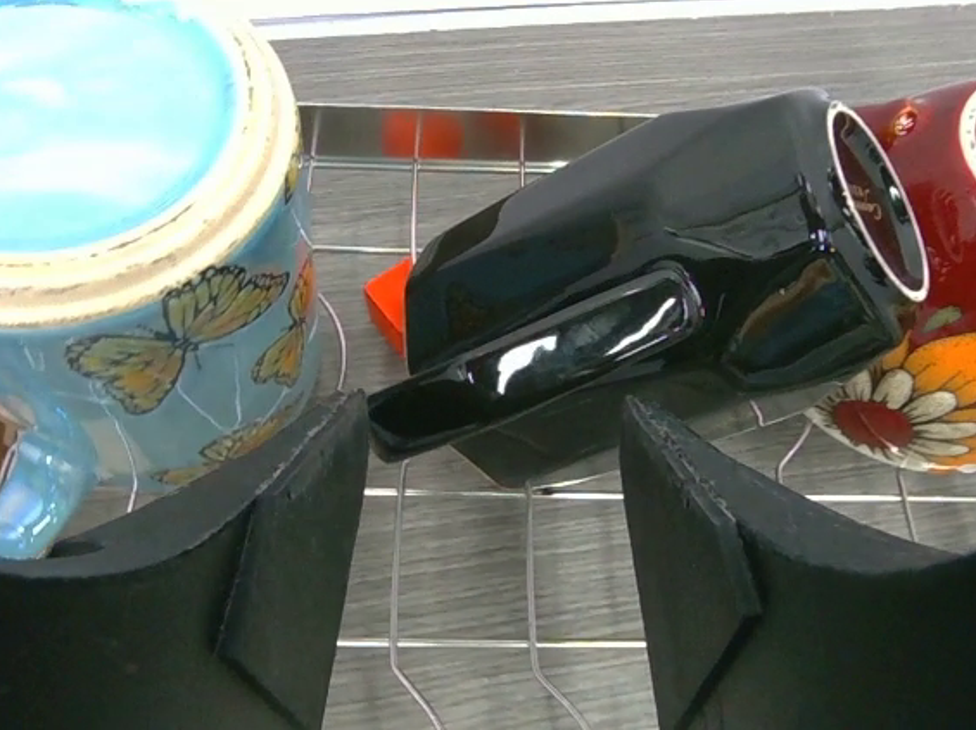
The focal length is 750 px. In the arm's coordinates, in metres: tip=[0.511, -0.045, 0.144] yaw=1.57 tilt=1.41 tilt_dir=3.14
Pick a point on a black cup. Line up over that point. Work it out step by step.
Black cup: at (640, 271)
Going straight down, the gripper lands at: (493, 414)
Offset right in the picture ~ 0.029 m
Offset up in the picture ~ 0.025 m
Picture right, in the arm's axes = (cos(yaw), sin(yaw)) = (cos(1.57), sin(1.57)) = (0.001, 1.000)
Picture up, in the arm's axes = (-sin(yaw), cos(yaw)) = (-1.000, 0.001)
Move = offset right * picture right + offset up * picture up = 0.029 * (0.001, 1.000) + 0.025 * (-1.000, 0.001) = (-0.025, 0.029) m
Target = tip + move = (0.511, -0.045) + (-0.025, 0.029) = (0.486, -0.016) m
Length of the move = sqrt((-0.025)**2 + 0.029**2) = 0.038 m
Lined up already (within 0.02 m)? 0.038 >= 0.02, so no
